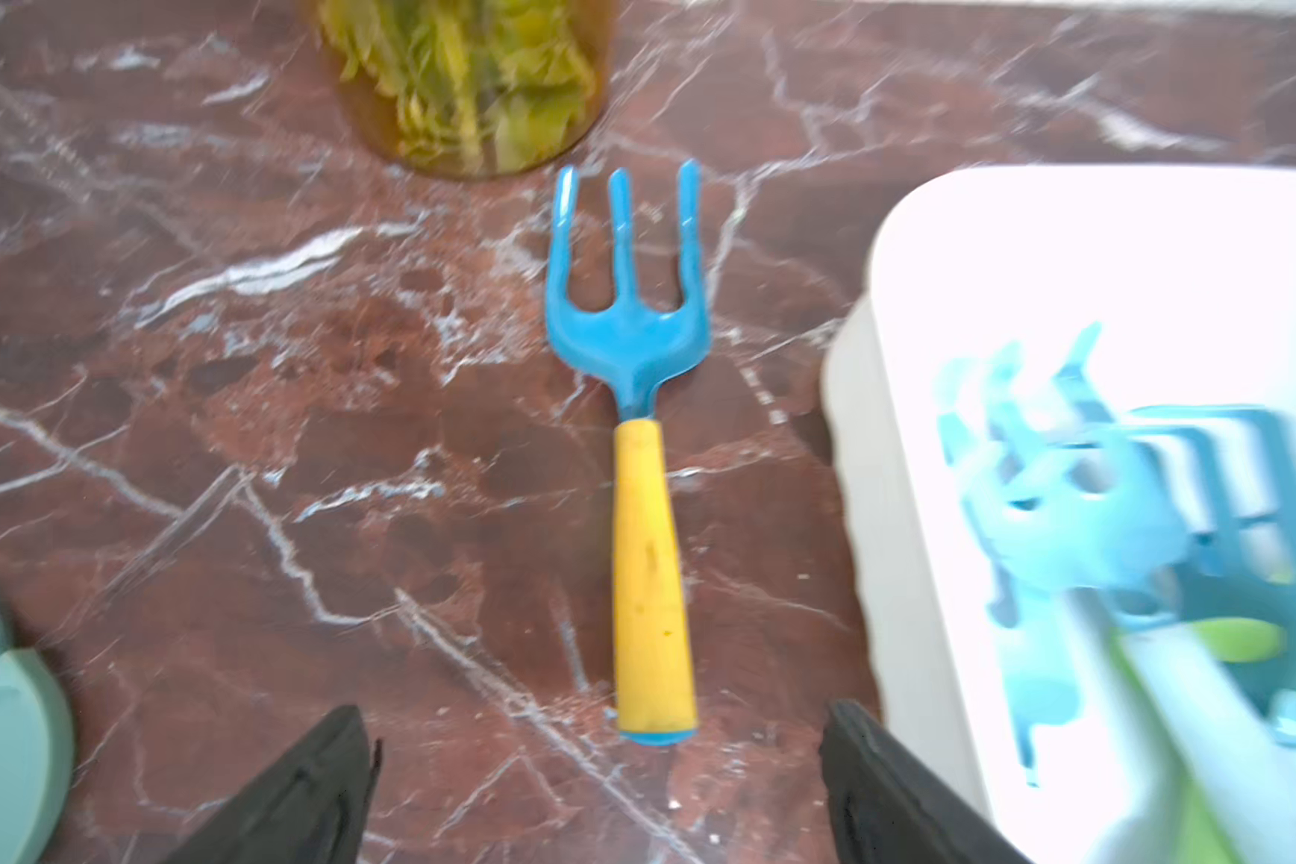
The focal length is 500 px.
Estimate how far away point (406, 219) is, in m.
0.236
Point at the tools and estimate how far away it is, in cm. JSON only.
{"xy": [1090, 504], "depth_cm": 18.9}
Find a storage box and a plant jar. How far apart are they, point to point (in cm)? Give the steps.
Storage box: at (910, 433), depth ~ 13.2 cm
Plant jar: at (470, 84), depth ~ 22.2 cm
Difference in the image plane ~ 20.1 cm
Depth difference = 22.2 - 13.2 = 9.0 cm
Straight-line distance = sqrt(difference in the image plane**2 + depth difference**2) = sqrt(20.1**2 + 9.0**2) = 22.0 cm
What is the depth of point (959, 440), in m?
0.207
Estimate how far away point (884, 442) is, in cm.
14.4
